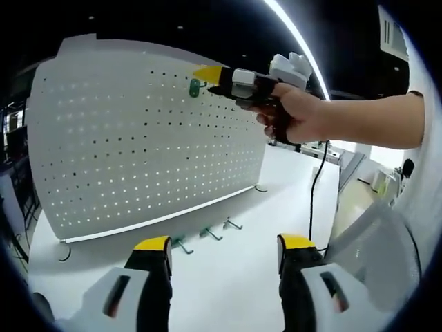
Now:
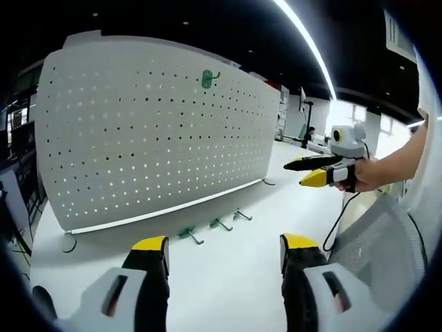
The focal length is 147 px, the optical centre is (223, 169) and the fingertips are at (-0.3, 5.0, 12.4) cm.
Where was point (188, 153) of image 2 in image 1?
[177, 163]
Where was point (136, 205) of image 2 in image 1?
[127, 215]
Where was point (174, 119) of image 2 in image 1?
[163, 129]
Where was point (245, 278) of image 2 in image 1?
[236, 286]
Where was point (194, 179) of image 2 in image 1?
[183, 189]
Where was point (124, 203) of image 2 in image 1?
[115, 213]
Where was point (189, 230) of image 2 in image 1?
[178, 240]
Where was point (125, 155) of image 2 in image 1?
[116, 166]
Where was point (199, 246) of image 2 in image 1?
[190, 255]
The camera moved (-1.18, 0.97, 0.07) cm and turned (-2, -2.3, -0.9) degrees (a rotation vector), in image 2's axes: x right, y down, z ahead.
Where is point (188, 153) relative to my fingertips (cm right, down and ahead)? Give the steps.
Same point in image 1: (177, 163)
Lens distortion: small
Corrected for the turn = (177, 163) rotated by (2, 2.3, 0.9) degrees = (183, 157)
Parallax in x = 183 - 188 = -5 px, too small to triangulate
Depth by eye ≈ 32.3 cm
Right of the camera ≈ -7.9 cm
Down from the camera ≈ -3.5 cm
From the fingertips = (right, down, depth) - fingertips = (-7.9, -3.5, 32.3) - (-0.3, 5.0, 12.4) = (-7.6, -8.5, 19.9) cm
Between the fingers? no
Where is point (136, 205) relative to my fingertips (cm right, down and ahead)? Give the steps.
Same point in image 1: (127, 215)
Lens distortion: too large to triangulate
Depth by eye ≈ 27.2 cm
Right of the camera ≈ -18.9 cm
Down from the camera ≈ 7.8 cm
From the fingertips = (right, down, depth) - fingertips = (-18.9, 7.8, 27.2) - (-0.3, 5.0, 12.4) = (-18.6, 2.8, 14.8) cm
Between the fingers? no
